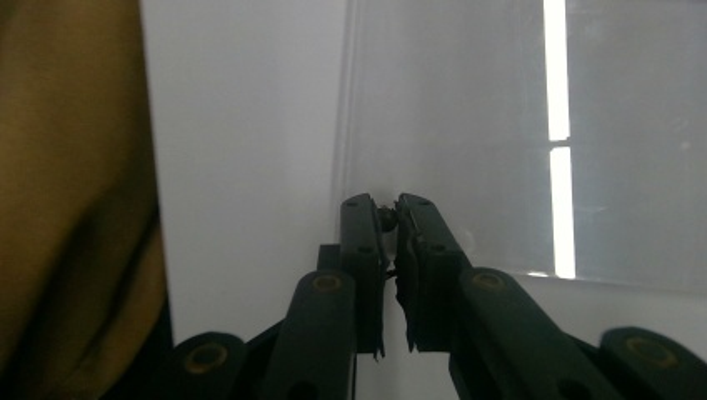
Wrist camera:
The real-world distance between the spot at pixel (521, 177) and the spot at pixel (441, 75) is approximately 1.9 inches.
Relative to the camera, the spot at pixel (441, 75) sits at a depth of 5.2 inches.
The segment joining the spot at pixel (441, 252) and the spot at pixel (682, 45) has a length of 4.9 inches.
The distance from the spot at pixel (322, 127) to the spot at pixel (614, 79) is 4.2 inches.
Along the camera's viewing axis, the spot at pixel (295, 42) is 5.5 inches out.
